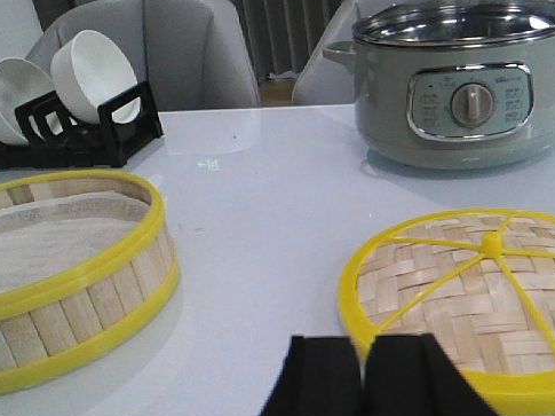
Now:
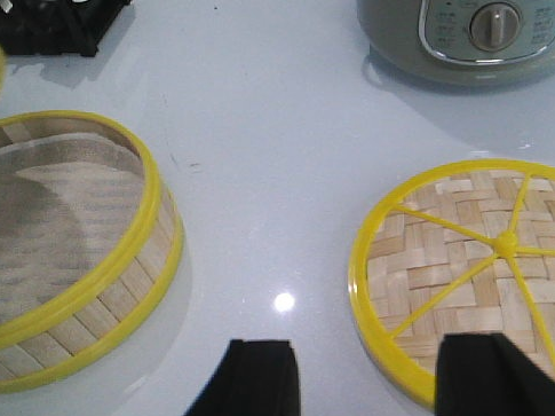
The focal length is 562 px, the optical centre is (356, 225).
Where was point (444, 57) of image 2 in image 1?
[431, 136]
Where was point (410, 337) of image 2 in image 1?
[398, 327]
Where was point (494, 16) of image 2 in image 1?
[470, 94]
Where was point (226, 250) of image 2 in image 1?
[219, 285]
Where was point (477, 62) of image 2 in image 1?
[460, 138]
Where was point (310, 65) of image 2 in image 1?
[314, 166]
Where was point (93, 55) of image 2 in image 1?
[122, 166]
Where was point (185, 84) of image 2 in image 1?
[200, 181]
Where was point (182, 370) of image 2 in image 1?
[160, 377]
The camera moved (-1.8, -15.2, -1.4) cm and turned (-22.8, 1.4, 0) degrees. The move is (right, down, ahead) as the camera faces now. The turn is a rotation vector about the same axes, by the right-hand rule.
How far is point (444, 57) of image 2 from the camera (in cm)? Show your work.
In image 1: (431, 136)
Lens distortion: small
Corrected for the turn = (431, 136) rotated by (22.8, -1.4, 0) degrees = (428, -123)
Shift in y = -123 - 57 = -180 px
Pixels from centre = -123 - 225 = -348 px
Depth = (focal length * move down - pixels from centre * move ahead) / shift = (562 * (-15.2) - (-348) * (-1.4)) / (-180) = (-8542.4 - 487.2) / (-180) = -9029.6 / (-180) = 50.2 cm
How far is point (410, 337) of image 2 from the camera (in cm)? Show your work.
In image 1: (398, 327)
Lens distortion: small
Corrected for the turn = (398, 327) rotated by (22.8, -1.4, 0) degrees = (384, 100)
Shift in y = 100 - 337 = -237 px
Pixels from centre = 100 - 225 = -125 px
Depth = (focal length * move down - pixels from centre * move ahead) / shift = (562 * (-15.2) - (-125) * (-1.4)) / (-237) = (-8542.4 - 175) / (-237) = -8717.4 / (-237) = 36.8 cm
